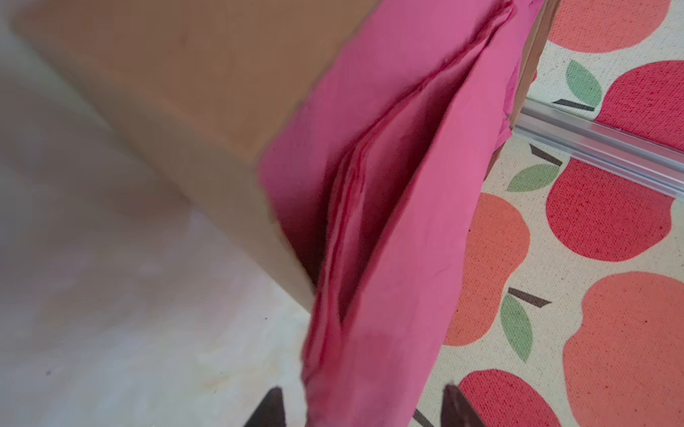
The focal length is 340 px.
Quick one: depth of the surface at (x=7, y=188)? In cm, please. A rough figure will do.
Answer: 7 cm
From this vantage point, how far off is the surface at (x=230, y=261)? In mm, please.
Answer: 138 mm
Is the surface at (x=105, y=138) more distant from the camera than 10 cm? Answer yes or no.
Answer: no
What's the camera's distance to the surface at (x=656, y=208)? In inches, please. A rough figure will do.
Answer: 15 in
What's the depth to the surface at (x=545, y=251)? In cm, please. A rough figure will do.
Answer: 40 cm
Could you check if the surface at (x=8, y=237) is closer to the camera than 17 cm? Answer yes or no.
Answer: yes
